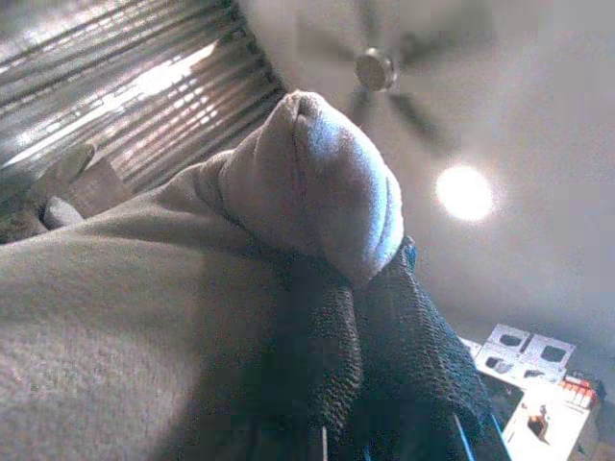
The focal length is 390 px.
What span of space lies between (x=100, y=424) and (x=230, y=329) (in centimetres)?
2.5

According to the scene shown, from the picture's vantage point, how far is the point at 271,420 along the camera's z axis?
0.054 m

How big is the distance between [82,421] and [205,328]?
0.023 m

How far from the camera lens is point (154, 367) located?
64mm

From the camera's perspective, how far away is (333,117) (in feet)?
0.227

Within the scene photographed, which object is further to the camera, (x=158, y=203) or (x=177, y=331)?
(x=158, y=203)

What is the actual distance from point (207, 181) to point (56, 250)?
3.7 centimetres

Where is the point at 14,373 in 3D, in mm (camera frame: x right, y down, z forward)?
(-44, 21, 57)

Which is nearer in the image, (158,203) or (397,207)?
(397,207)

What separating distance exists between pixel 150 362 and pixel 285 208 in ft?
0.115

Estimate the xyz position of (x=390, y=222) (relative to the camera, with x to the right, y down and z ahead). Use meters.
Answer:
(0.014, -0.002, 0.069)

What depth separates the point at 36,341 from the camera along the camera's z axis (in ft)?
0.198

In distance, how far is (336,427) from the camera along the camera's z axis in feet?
0.166

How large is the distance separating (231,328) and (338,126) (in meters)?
0.043

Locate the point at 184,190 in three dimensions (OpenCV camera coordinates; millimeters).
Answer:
(-34, -11, 102)

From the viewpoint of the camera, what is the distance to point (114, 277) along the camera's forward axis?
0.245ft

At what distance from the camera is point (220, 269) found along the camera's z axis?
8.5cm

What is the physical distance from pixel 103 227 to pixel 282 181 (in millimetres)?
47

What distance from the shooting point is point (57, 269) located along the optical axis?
7.2 centimetres

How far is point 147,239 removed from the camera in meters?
0.090

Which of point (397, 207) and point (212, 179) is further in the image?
point (212, 179)
